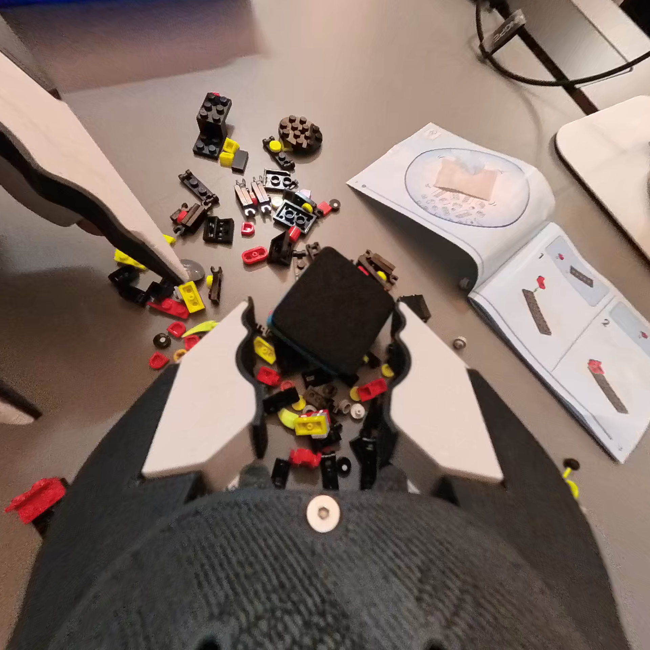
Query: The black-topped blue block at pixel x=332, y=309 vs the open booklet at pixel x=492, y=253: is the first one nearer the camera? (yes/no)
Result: yes
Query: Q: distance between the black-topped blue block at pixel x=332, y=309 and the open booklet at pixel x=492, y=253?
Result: 0.112 m
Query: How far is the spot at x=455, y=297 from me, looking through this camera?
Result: 0.184 m
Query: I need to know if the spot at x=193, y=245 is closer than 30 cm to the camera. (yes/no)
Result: yes
